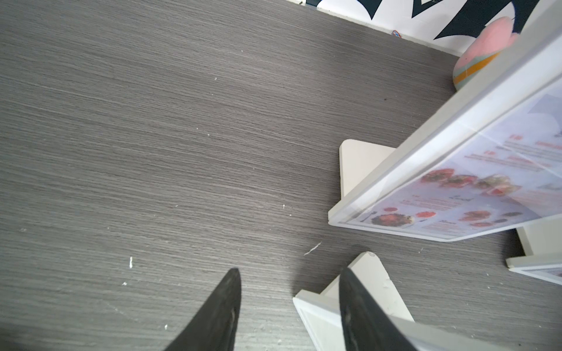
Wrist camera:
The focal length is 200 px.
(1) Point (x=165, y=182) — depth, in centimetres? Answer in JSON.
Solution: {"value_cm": 21.5}
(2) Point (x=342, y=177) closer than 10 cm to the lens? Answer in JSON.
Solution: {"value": false}
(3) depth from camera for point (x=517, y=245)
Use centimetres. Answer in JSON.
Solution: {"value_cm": 26.9}
